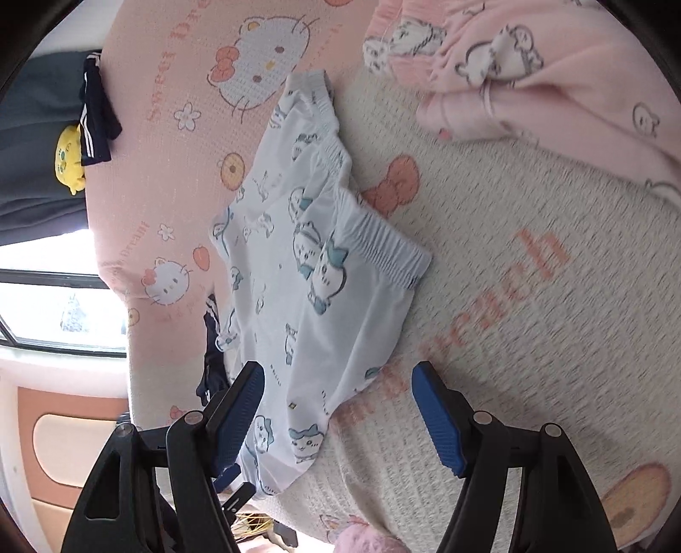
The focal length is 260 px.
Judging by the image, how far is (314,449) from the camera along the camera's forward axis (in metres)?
0.174

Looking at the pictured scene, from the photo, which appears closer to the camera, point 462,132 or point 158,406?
point 462,132

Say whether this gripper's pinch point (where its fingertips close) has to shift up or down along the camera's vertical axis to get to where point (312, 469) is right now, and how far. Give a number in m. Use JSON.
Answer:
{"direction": "down", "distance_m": 0.130}

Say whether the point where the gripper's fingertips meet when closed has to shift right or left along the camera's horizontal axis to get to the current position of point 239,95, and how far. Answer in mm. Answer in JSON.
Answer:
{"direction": "left", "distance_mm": 176}

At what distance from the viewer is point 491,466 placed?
1.94 inches

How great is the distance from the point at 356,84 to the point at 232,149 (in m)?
0.336

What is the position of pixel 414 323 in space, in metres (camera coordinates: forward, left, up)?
(0.128, -0.038, -0.018)

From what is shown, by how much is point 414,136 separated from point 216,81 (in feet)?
1.417

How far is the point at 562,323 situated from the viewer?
0.070m

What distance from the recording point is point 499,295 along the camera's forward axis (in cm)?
9.3

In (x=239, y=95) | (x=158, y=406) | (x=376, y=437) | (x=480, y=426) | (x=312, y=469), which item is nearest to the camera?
(x=480, y=426)

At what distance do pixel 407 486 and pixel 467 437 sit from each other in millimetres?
87

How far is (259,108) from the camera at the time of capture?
34.5cm

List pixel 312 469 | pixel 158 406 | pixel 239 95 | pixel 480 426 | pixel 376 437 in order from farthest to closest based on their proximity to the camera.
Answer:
1. pixel 158 406
2. pixel 239 95
3. pixel 312 469
4. pixel 376 437
5. pixel 480 426

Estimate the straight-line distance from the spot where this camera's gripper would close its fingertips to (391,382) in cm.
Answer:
3.3

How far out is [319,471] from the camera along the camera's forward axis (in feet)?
0.624

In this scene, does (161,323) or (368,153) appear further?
(161,323)

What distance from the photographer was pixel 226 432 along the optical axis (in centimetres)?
7.1

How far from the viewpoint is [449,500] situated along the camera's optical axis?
0.309ft

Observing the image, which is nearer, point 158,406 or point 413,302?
point 413,302

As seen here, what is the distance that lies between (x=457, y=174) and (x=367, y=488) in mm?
200

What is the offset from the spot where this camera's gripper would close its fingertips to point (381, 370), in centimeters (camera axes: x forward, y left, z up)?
(1.5, -2.3, -1.1)

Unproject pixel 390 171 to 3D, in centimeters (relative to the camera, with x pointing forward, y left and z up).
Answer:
(14.5, -3.0, 7.0)

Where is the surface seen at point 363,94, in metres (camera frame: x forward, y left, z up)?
(0.166, -0.018, 0.153)

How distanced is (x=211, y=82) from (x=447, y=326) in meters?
0.525

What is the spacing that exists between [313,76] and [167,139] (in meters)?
0.417

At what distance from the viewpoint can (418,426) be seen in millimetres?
120
